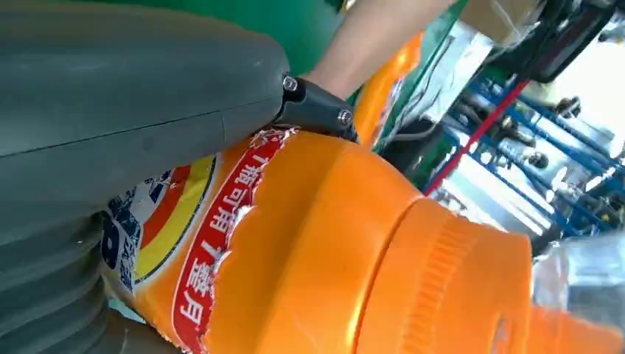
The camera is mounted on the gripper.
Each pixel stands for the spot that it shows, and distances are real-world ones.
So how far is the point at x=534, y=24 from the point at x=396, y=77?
About 36.5 centimetres
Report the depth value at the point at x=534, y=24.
About 64.1 centimetres
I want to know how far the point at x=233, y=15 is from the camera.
About 31.0 centimetres
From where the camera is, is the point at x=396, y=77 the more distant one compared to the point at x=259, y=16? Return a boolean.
True
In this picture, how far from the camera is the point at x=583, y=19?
About 131.1 centimetres
